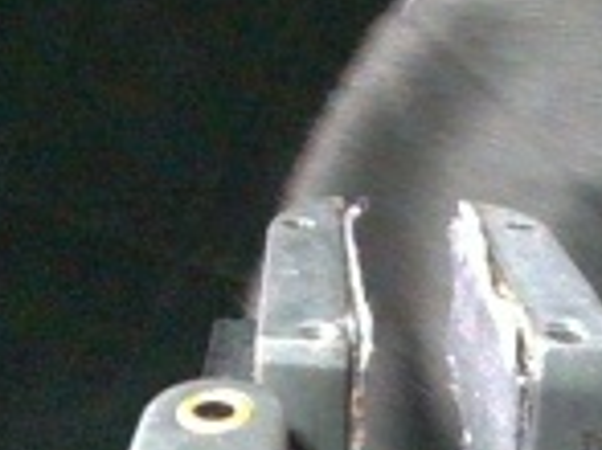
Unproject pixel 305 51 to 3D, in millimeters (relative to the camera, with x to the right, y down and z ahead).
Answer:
(7, -264, 1347)

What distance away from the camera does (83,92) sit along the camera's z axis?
1.208m

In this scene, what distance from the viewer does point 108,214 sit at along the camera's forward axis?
128.7cm

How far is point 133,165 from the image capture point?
1.278 meters

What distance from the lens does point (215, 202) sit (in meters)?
1.363

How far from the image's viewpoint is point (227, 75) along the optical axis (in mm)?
1299

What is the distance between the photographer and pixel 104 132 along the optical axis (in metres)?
1.242

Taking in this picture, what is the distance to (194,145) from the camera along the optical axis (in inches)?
51.75

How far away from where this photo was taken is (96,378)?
1374 millimetres

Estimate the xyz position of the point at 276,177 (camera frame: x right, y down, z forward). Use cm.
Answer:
(-3.7, -7.4, 140.3)

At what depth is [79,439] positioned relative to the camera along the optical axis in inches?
55.01

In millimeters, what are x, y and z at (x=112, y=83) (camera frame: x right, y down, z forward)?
(-257, -194, 1221)
